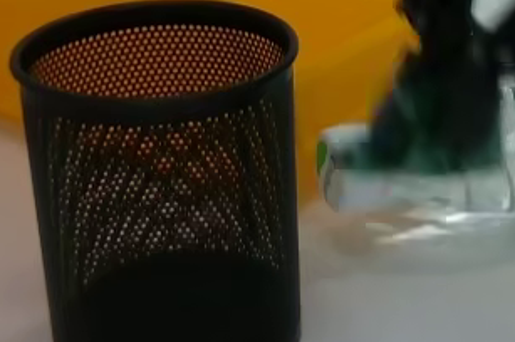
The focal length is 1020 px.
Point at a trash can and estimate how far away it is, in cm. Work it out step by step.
Pixel: (160, 116)
Endpoints: (37, 210), (296, 207)
Span in pixels = sqrt((296 - 37)^2 + (210 - 207)^2) = 259 px
Actual span: about 7.6 cm
Depth = focal length * actual span / span in pixels = 1020 * 7.6 / 259 = 29.9 cm
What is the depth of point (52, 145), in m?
0.29
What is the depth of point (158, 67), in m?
0.35
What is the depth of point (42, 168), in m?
0.29
